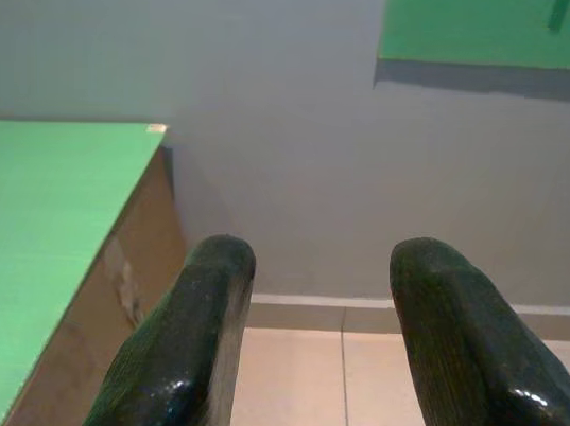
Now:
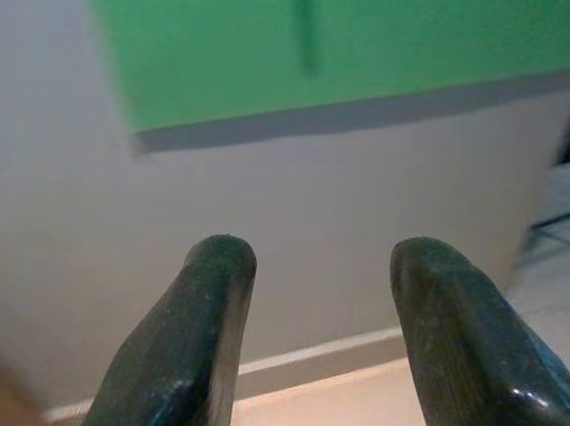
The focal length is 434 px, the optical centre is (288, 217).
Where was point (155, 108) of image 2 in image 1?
[403, 41]
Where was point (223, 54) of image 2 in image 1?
[483, 2]
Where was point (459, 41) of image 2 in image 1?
out of view
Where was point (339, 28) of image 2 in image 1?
out of view
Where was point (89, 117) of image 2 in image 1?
[345, 37]
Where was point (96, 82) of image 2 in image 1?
[364, 7]
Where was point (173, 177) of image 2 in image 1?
[387, 108]
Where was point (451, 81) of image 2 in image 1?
out of view
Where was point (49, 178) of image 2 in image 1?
[287, 85]
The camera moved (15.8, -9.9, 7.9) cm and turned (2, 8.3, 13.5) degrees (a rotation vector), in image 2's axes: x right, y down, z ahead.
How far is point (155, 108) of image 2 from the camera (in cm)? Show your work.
Match in image 1: (403, 41)
Lens distortion: small
Without the rotation = (403, 41) rotated by (-2, -8.3, -13.5) degrees = (297, 48)
Parallax in x = 297 − 155 = 142 px
Pixels from centre = 297 − 288 = 9 px
Depth = (focal length × move right − pixels from centre × move ahead) / parallax = (434 × 15.8 − 9 × 7.9) / 142 = (6857.2 − 71.1) / 142 = 6786.1 / 142 = 47.8 cm
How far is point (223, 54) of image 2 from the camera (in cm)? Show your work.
Match in image 1: (483, 2)
Lens distortion: small
Without the rotation = (483, 2) rotated by (-2, -8.3, -13.5) degrees = (360, -1)
Parallax in x = 360 − 223 = 137 px
Pixels from centre = 360 − 288 = 72 px
Depth = (focal length × move right − pixels from centre × move ahead) / parallax = (434 × 15.8 − 72 × 7.9) / 137 = (6857.2 − 568.8) / 137 = 6288.4 / 137 = 45.9 cm
